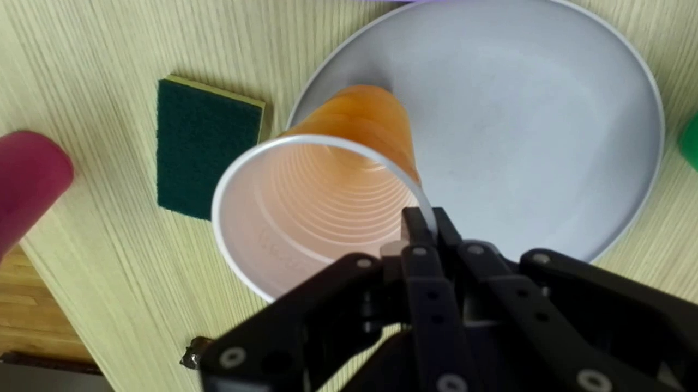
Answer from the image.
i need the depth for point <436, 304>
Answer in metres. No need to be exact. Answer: 0.09 m
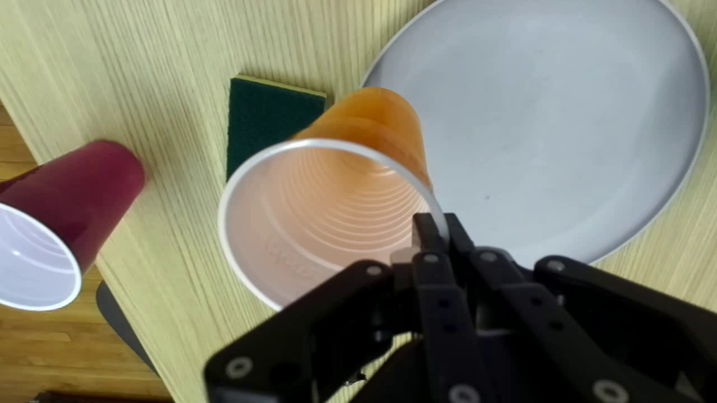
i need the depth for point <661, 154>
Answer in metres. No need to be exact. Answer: 0.32 m
